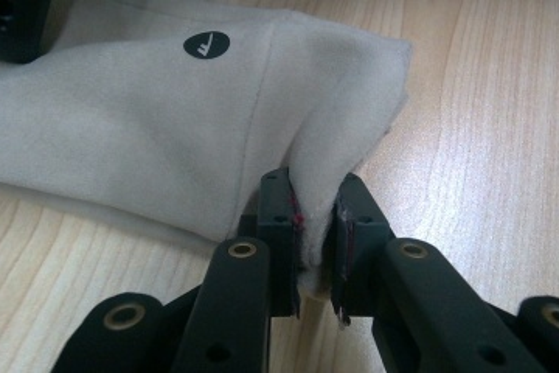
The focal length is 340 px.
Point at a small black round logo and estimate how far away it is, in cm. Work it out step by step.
Location: (207, 45)
Edges: (184, 45), (229, 45)
Size in the image = 229 - 184 = 45 px
True size ≈ 1.8 cm
Distance from the camera = focal length × true size / size in the image = 340 × 1.8 / 45 = 13.6 cm
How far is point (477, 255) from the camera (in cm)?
10.9
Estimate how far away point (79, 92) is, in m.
0.122
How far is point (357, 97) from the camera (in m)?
0.112
